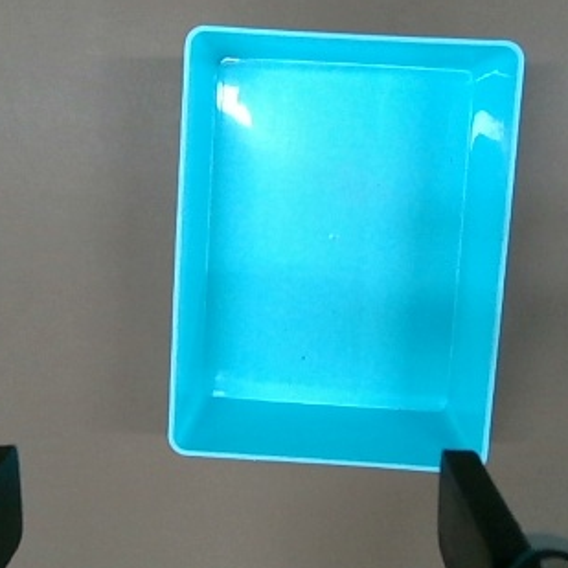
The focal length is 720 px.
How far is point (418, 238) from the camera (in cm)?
62.0
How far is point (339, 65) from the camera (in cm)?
60.7
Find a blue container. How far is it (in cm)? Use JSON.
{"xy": [348, 159], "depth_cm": 61.5}
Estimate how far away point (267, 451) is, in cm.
55.2
